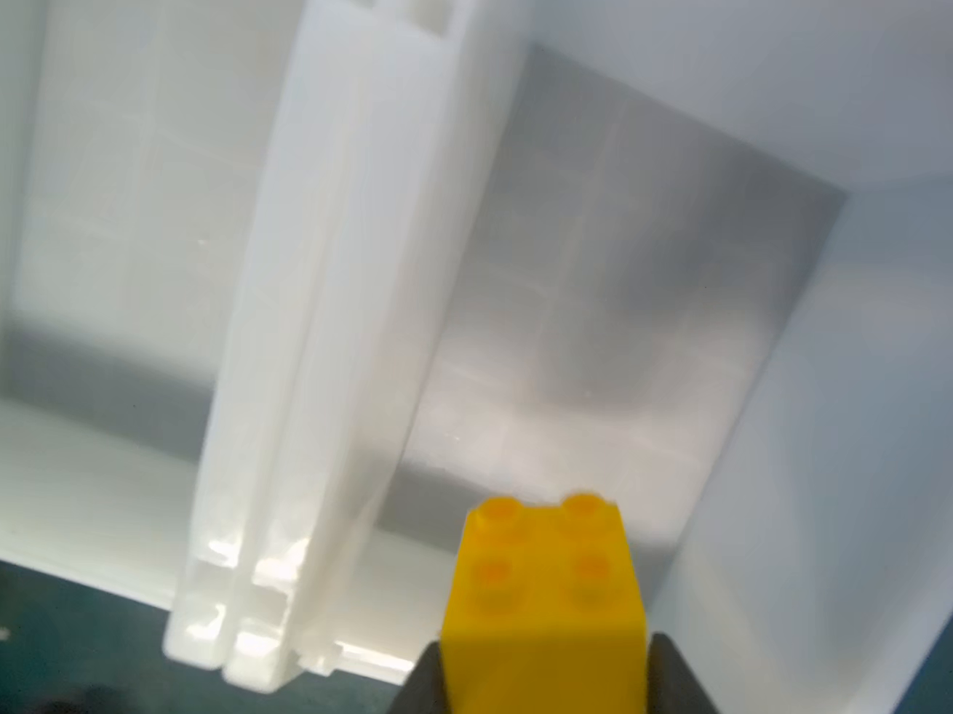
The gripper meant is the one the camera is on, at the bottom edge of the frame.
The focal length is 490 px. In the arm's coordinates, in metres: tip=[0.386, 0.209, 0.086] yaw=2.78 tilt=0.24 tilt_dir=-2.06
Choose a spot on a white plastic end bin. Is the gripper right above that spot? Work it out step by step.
White plastic end bin: pixel (897, 436)
Going straight down, the gripper lands at: (535, 685)
Gap right in the image ≈ 0.074 m
Gap up in the image ≈ 0.043 m
Image right, in the arm's axes = (cos(yaw), sin(yaw)) = (cos(2.78), sin(2.78)) = (-0.935, 0.354)
Image up, in the arm's axes = (-sin(yaw), cos(yaw)) = (-0.354, -0.935)
Move = gap right × image right + gap up × image up = 0.074 × (-0.935, 0.354) + 0.043 × (-0.354, -0.935) = (-0.084, -0.014) m
New position = tip + move = (0.386, 0.209) + (-0.084, -0.014) = (0.302, 0.195) m
Distance to move = √((-0.084)² + (-0.014)²) = 0.085 m
Lined up (within 0.02 m)? 0.085 ≥ 0.02, so no
